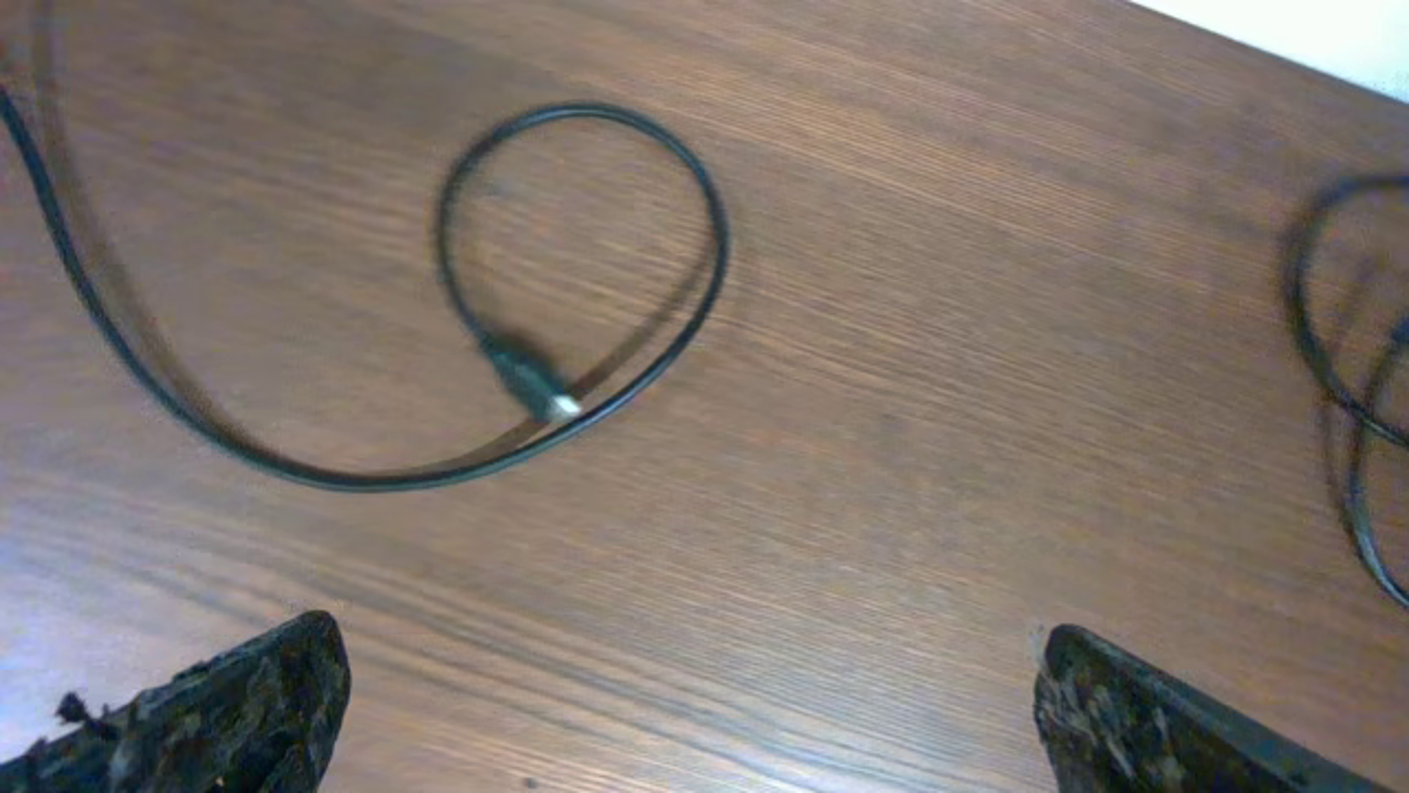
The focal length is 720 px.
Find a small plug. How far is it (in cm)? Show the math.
Pixel: (531, 382)
Edges: (495, 337), (564, 420)
Apparent size = √((564 − 495)² + (420 − 337)²) = 108 px
Physical size ≈ 4.8 cm
Distance = focal length × physical size / apparent size = 720 × 4.8 / 108 = 32.0 cm
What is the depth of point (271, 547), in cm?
29.2
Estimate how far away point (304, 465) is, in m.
0.298
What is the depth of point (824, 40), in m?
0.355
